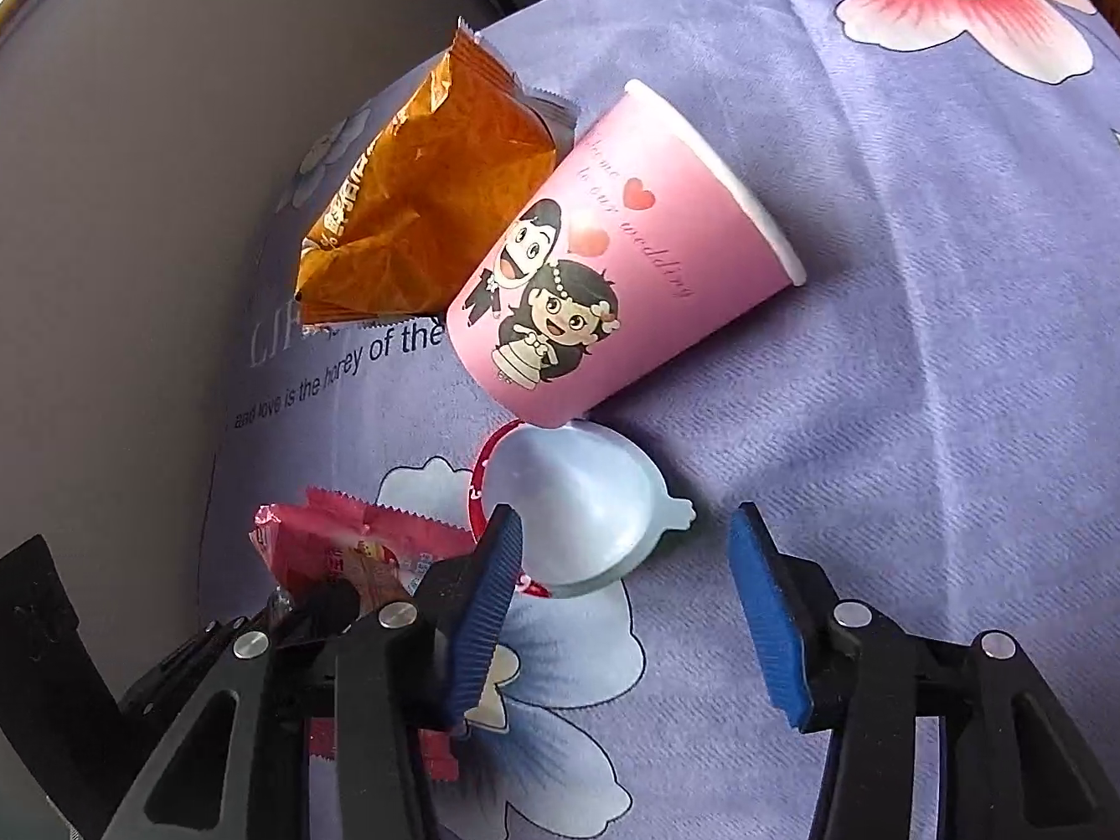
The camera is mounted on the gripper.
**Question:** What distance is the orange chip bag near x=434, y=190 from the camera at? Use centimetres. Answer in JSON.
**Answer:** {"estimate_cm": 14.8}

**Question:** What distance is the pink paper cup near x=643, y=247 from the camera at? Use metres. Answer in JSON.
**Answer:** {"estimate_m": 0.114}

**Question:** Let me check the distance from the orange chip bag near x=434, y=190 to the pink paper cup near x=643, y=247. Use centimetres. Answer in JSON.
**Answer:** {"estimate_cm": 8.0}

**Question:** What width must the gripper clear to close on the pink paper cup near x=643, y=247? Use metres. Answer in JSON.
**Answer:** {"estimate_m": 0.056}

